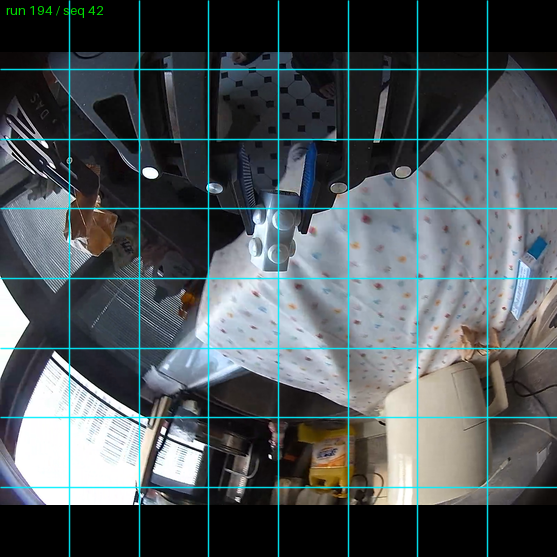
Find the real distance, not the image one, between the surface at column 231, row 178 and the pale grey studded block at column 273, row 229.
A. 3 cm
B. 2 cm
A.
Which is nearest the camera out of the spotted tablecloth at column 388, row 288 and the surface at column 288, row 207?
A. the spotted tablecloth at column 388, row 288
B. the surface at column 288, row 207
B.
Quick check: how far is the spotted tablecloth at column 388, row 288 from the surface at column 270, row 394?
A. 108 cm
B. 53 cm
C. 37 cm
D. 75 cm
B.
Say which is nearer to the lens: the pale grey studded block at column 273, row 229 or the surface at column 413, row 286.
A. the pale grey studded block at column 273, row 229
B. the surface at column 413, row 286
A.
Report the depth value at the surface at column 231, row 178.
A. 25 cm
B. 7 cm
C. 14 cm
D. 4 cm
B.
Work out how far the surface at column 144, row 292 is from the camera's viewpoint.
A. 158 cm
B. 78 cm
B.
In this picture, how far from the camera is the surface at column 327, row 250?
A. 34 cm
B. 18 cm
B.
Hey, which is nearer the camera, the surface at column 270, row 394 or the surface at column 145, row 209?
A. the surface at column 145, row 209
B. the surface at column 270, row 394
B.
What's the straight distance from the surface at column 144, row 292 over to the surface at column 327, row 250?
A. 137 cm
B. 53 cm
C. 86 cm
C.
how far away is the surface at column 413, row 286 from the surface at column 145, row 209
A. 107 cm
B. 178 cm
A.
